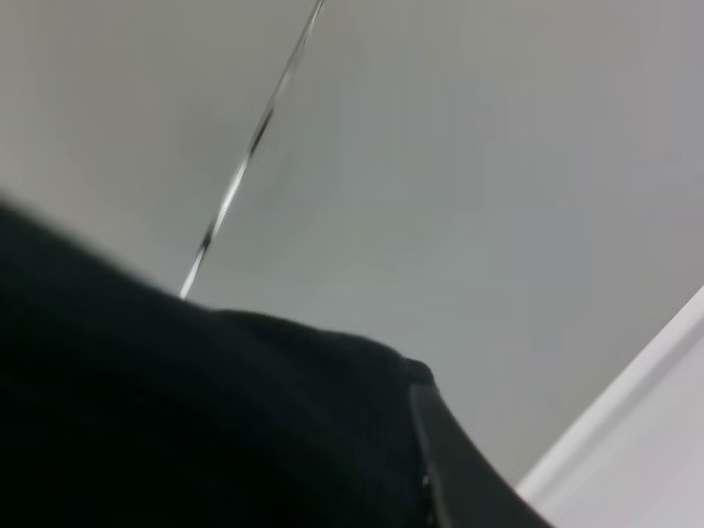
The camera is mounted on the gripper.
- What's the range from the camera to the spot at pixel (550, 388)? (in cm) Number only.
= 67.5
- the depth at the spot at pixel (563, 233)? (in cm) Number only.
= 59.1
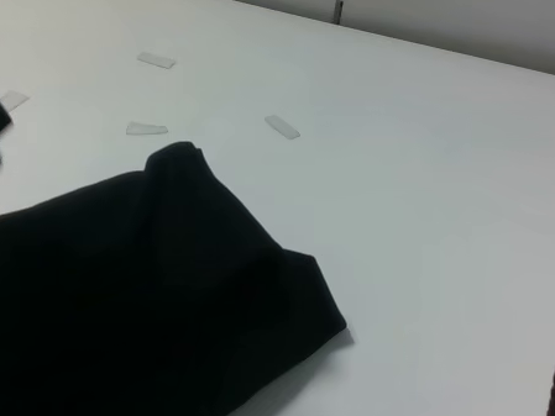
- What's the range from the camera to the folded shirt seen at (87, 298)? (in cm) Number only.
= 41.5
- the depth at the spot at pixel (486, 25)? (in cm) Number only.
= 67.2
